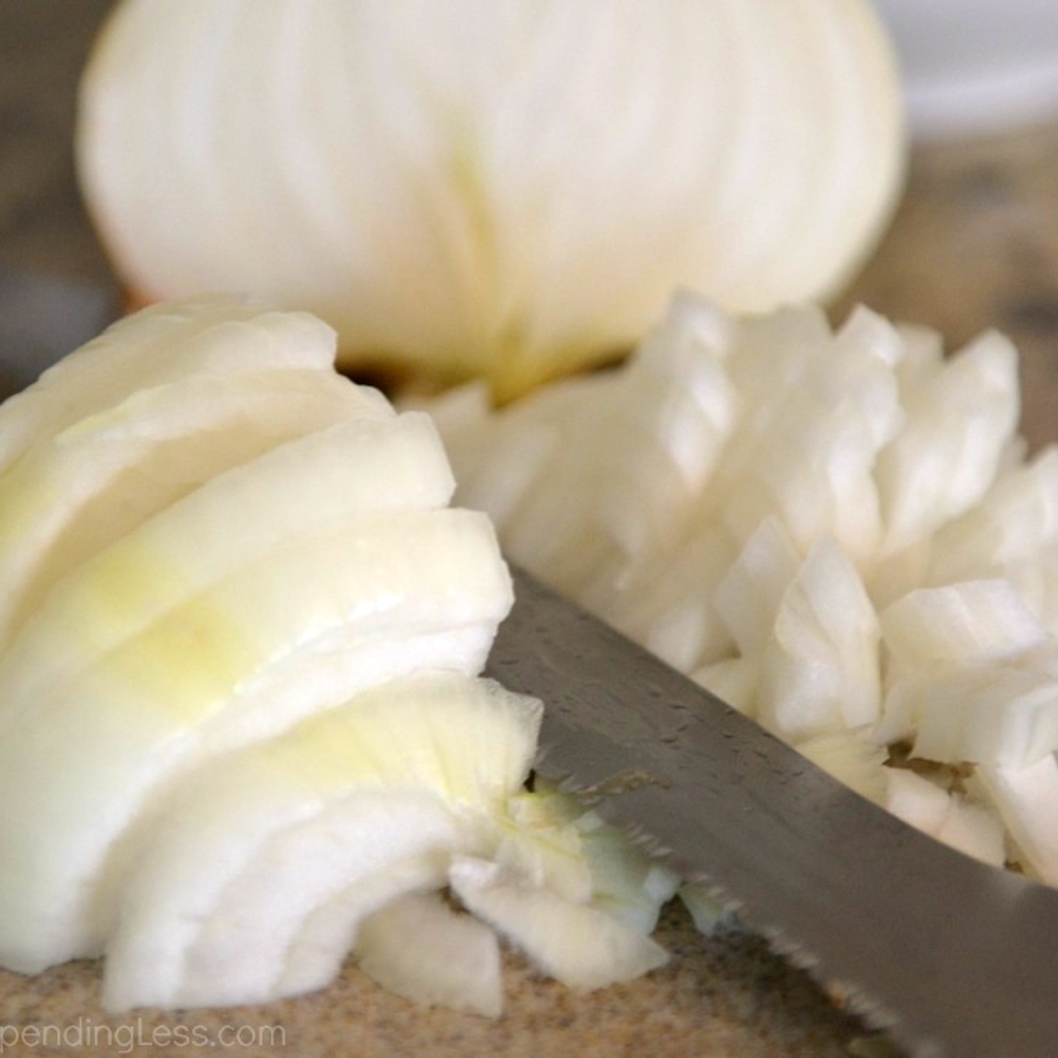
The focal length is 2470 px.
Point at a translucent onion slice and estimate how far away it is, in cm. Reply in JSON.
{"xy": [316, 843], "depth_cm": 21.8}
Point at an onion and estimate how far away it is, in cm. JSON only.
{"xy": [201, 690], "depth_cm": 21.1}
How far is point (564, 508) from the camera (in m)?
0.27
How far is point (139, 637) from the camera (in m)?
0.21
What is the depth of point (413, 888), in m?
0.23
